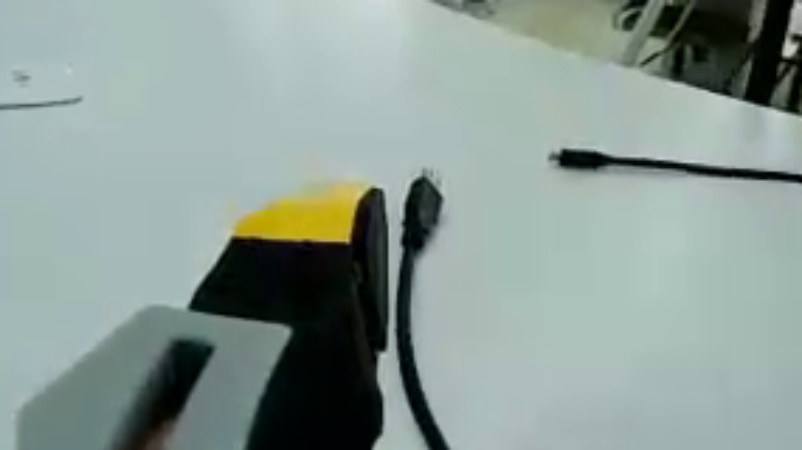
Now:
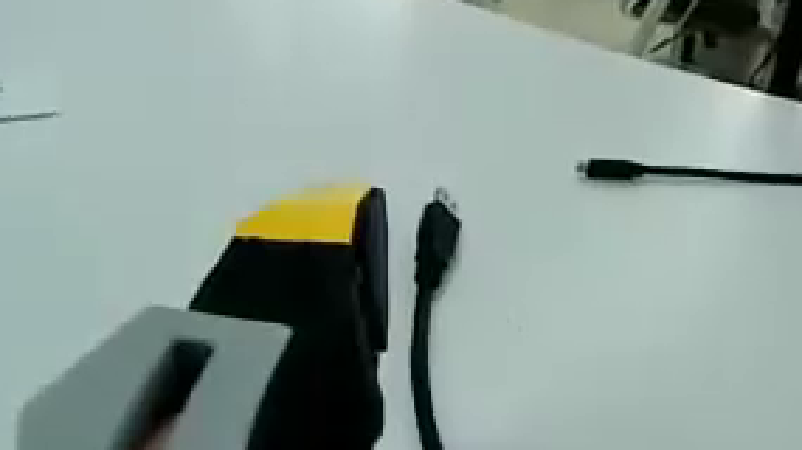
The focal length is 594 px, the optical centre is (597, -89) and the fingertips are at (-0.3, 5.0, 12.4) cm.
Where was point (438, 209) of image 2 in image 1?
[423, 185]
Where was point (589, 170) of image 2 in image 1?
[561, 159]
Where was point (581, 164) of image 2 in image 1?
[553, 154]
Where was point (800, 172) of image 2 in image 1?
[764, 171]
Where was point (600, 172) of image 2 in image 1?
[571, 162]
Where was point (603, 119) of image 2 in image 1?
[586, 121]
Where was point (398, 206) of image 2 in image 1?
[394, 191]
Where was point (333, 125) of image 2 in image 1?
[332, 127]
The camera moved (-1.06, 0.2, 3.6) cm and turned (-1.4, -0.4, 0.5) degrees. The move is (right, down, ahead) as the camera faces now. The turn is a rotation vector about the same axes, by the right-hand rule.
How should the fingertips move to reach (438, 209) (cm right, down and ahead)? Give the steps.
Match in image 1: (423, 185)
Lens distortion: noticeable, but triangulation still works here
Corrected for the turn = (423, 185) rotated by (1.4, 0.4, -0.5) degrees = (432, 169)
Parallax in y = 169 - 209 = -40 px
Pixels from centre = 169 - (-89) = 258 px
Depth = (focal length × move down - pixels from centre × move ahead) / parallax = (594 × 0.2 - 258 × 3.6) / (-40) = (118.8 - 928.8) / (-40) = -810 / (-40) = 20.2 cm
Right of the camera ≈ -6.1 cm
Down from the camera ≈ 11.5 cm
From the fingertips = (right, down, depth) - fingertips = (-6.1, 11.5, 20.2) - (-0.3, 5.0, 12.4) = (-5.8, 6.5, 7.8) cm
If I closed now, would that point be between the fingertips? no
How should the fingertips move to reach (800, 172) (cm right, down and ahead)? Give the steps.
Match in image 1: (764, 171)
Lens distortion: too large to triangulate
Depth by eye ≈ 31.9 cm
Right of the camera ≈ 12.3 cm
Down from the camera ≈ 15.8 cm
From the fingertips = (right, down, depth) - fingertips = (12.3, 15.8, 31.9) - (-0.3, 5.0, 12.4) = (12.6, 10.8, 19.5) cm
If I closed now, would that point be between the fingertips? no
